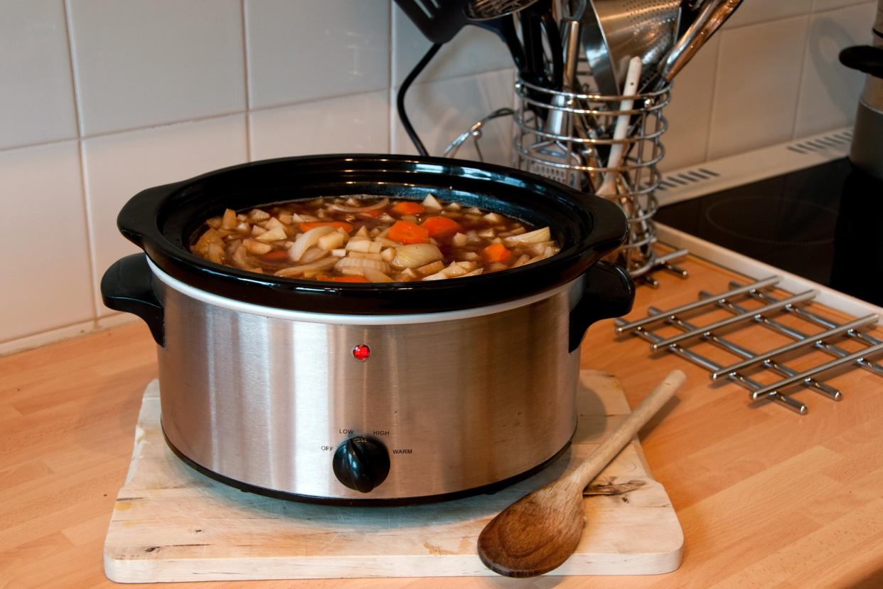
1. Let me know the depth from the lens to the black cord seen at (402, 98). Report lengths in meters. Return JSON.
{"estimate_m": 1.47}
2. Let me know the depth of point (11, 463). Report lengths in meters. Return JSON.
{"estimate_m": 1.18}
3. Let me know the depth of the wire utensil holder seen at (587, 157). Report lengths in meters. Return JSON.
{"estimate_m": 1.44}
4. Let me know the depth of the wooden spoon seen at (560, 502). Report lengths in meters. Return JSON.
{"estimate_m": 1.10}
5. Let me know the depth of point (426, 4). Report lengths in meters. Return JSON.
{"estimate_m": 1.36}
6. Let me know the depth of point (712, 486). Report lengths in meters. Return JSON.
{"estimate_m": 1.18}
